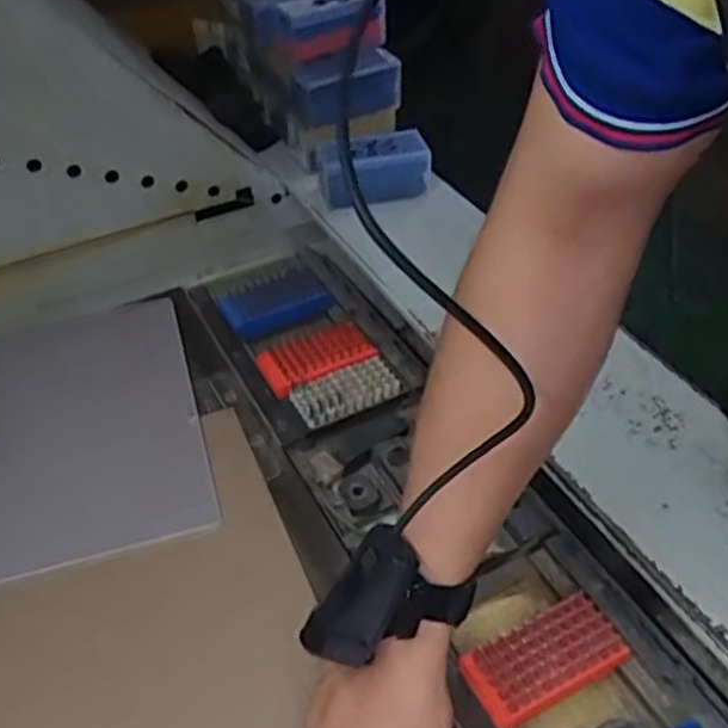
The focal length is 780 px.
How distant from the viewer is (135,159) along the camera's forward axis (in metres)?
0.845

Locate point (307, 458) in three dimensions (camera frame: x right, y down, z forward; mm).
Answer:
(-53, 88, 719)

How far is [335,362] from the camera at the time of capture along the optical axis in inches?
30.67

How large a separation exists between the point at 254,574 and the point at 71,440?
1.292ft

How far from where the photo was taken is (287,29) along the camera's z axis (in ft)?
2.891

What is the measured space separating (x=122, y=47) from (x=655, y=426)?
786mm

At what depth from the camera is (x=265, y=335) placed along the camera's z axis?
87.0cm

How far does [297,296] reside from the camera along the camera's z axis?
33.79 inches

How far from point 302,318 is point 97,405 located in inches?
10.60

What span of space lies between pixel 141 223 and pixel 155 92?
14.7 centimetres

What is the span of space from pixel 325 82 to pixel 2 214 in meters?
0.384

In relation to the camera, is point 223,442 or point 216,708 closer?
point 216,708

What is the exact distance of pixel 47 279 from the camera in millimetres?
887

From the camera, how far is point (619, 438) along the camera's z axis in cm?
65.3

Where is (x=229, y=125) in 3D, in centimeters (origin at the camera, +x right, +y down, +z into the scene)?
(-16.6, -29.3, 96.9)

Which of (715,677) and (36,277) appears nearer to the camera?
(715,677)

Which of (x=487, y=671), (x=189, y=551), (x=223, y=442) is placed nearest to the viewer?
(x=487, y=671)

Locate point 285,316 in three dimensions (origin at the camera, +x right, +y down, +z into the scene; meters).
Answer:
(-0.086, -0.051, 0.856)

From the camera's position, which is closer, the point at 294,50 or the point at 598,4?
the point at 598,4

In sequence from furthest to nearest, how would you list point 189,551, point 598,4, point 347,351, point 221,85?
point 221,85
point 347,351
point 189,551
point 598,4

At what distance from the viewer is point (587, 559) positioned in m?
0.612

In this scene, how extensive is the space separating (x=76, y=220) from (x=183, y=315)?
0.155 metres

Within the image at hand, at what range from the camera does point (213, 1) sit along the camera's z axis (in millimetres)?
1140
